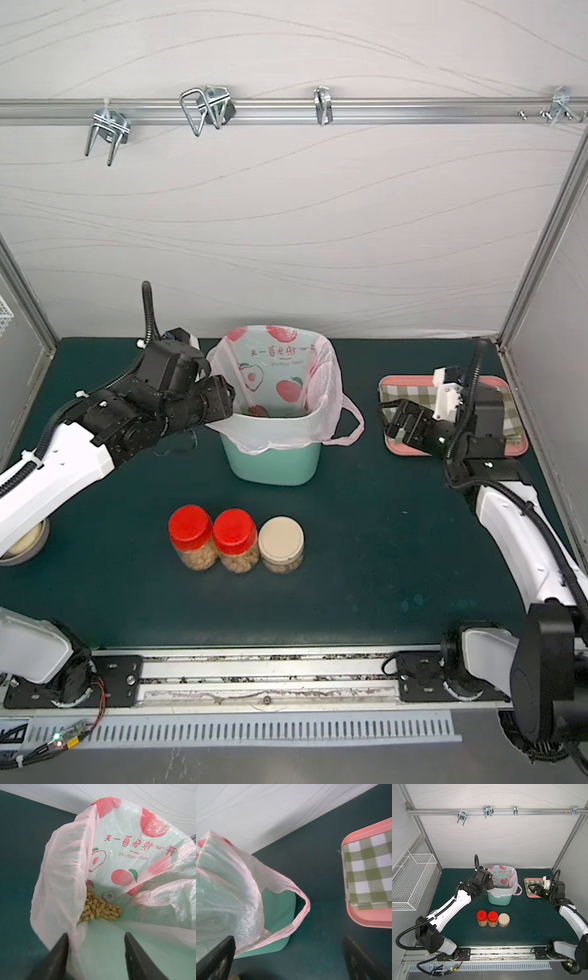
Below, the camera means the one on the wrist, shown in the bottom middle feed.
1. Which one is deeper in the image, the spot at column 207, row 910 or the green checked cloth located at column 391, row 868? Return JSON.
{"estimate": "green checked cloth located at column 391, row 868"}
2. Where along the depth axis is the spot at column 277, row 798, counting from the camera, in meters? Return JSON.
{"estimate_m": 0.392}
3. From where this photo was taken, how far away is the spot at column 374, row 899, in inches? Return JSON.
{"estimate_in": 9.0}
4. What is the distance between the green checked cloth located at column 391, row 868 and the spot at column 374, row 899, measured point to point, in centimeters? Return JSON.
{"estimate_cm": 6.7}
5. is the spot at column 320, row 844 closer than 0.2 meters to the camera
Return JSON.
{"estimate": false}
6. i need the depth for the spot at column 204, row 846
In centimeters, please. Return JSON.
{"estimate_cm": 14.8}
